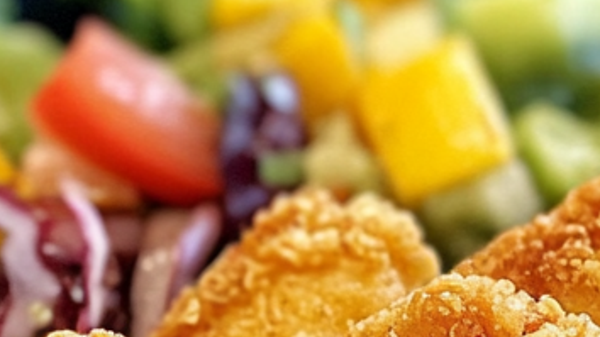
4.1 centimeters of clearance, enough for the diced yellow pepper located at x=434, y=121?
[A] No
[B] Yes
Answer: B
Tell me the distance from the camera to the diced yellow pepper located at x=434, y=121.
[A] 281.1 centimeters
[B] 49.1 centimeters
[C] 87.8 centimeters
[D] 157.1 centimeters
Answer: B
